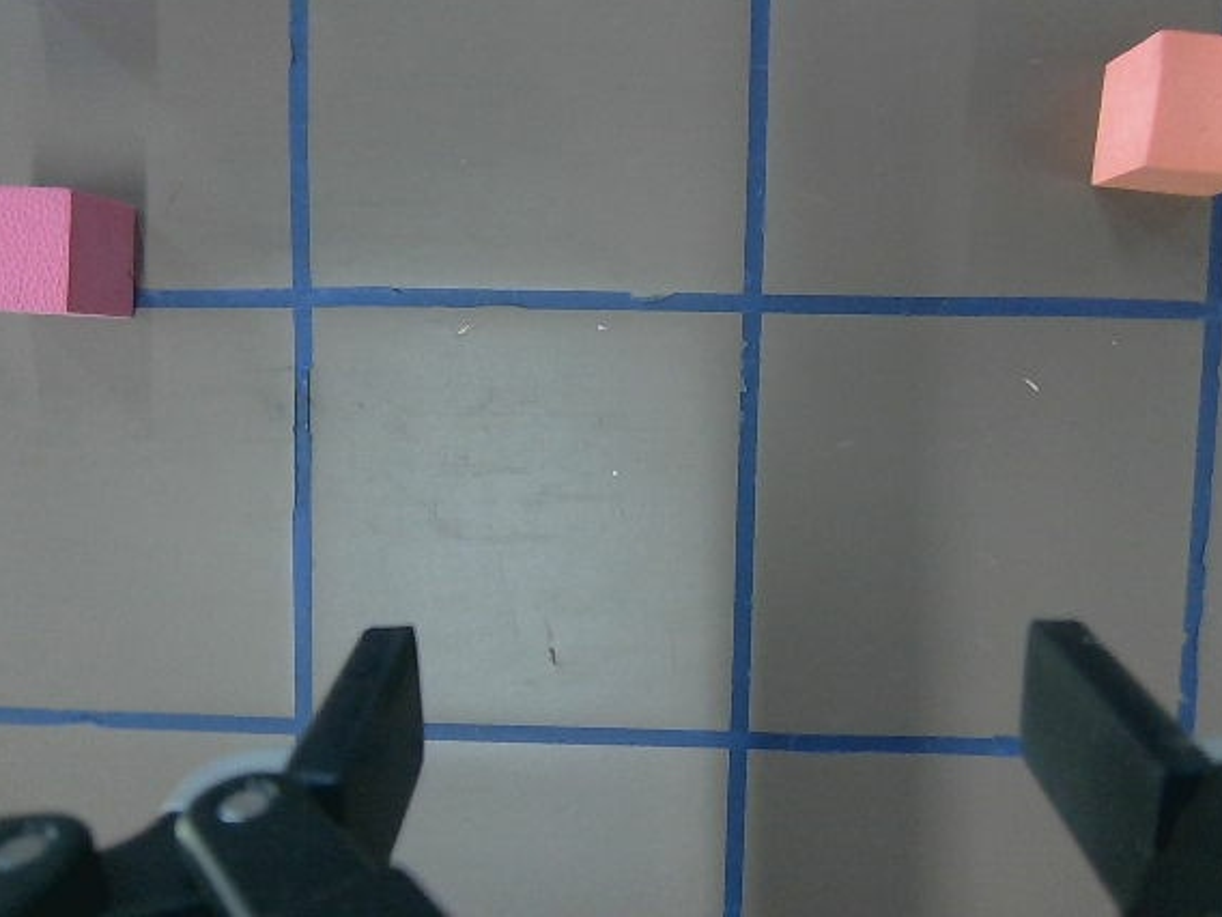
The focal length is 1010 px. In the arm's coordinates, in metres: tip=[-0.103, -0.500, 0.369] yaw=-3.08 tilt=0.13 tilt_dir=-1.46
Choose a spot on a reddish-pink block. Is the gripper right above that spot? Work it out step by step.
Reddish-pink block: pixel (35, 250)
Going straight down, the gripper lands at: (692, 416)
Error right in the picture ≈ -0.308 m
Error up in the picture ≈ 0.088 m
Picture right, in the arm's axes = (cos(yaw), sin(yaw)) = (cos(-3.08), sin(-3.08)) = (-0.998, -0.062)
Picture up, in the arm's axes = (-sin(yaw), cos(yaw)) = (0.062, -0.998)
Move = error right × picture right + error up × picture up = -0.308 × (-0.998, -0.062) + 0.088 × (0.062, -0.998) = (0.313, -0.069) m
Target = tip + move = (-0.103, -0.500) + (0.313, -0.069) = (0.210, -0.569) m
Length of the move = √(0.313² + (-0.069)²) = 0.321 m
Lined up (within 0.02 m)? 0.321 ≥ 0.02, so no
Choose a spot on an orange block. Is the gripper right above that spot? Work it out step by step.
Orange block: pixel (1192, 100)
Going straight down, the gripper lands at: (692, 416)
Error right in the picture ≈ 0.226 m
Error up in the picture ≈ 0.144 m
Picture right, in the arm's axes = (cos(yaw), sin(yaw)) = (cos(-3.08), sin(-3.08)) = (-0.998, -0.062)
Picture up, in the arm's axes = (-sin(yaw), cos(yaw)) = (0.062, -0.998)
Move = error right × picture right + error up × picture up = 0.226 × (-0.998, -0.062) + 0.144 × (0.062, -0.998) = (-0.217, -0.158) m
Target = tip + move = (-0.103, -0.500) + (-0.217, -0.158) = (-0.320, -0.658) m
Length of the move = √((-0.217)² + (-0.158)²) = 0.268 m
Lined up (within 0.02 m)? 0.268 ≥ 0.02, so no
